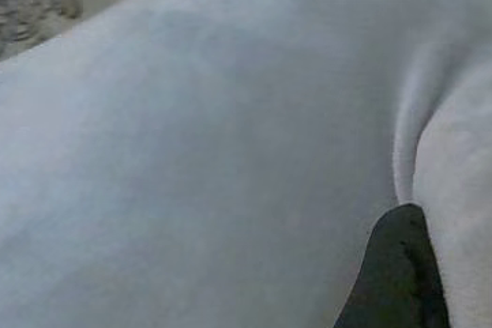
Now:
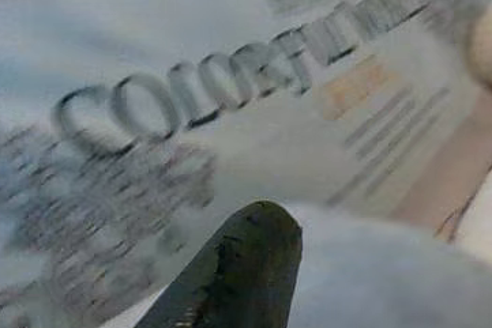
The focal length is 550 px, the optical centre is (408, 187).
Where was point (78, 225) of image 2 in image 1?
out of view
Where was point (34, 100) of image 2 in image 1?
out of view
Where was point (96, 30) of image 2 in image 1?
out of view
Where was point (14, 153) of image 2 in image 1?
out of view
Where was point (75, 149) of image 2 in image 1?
out of view
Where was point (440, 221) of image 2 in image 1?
hidden
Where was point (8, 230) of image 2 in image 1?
out of view
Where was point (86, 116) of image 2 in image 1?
out of view
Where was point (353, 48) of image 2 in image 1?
out of view
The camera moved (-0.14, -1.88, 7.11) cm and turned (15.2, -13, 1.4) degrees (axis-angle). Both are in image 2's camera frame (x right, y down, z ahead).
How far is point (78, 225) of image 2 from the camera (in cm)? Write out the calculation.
Match in image 1: out of view, so can't triangulate
Depth by eye ≈ 33.9 cm
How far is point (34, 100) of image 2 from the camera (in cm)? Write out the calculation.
Match in image 1: out of view, so can't triangulate
Depth by eye ≈ 35.0 cm
